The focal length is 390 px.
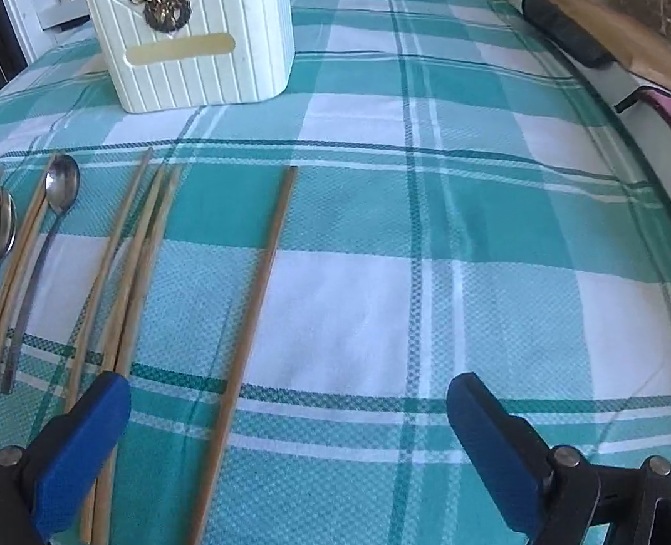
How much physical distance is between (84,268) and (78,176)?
8.0cm

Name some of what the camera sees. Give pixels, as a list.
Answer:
- cutting board (633, 46)

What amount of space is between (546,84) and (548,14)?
0.555 feet

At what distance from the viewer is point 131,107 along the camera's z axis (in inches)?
11.35

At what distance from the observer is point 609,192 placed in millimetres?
234

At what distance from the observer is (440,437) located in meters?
0.15

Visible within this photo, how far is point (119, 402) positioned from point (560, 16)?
0.57 meters

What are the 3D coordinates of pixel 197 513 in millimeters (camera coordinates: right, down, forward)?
(-51, 97, 124)

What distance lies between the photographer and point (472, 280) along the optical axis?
19.3 centimetres

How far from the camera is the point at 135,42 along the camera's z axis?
236 millimetres

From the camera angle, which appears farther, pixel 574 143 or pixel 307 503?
pixel 574 143

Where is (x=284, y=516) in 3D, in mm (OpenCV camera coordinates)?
(-17, 95, 127)

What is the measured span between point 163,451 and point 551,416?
0.567 ft

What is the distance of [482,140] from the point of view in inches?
10.44

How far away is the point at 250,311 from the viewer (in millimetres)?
181

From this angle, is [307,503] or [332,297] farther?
[332,297]

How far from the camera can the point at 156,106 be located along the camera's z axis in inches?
11.38

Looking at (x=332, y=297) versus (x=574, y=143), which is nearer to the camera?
(x=332, y=297)
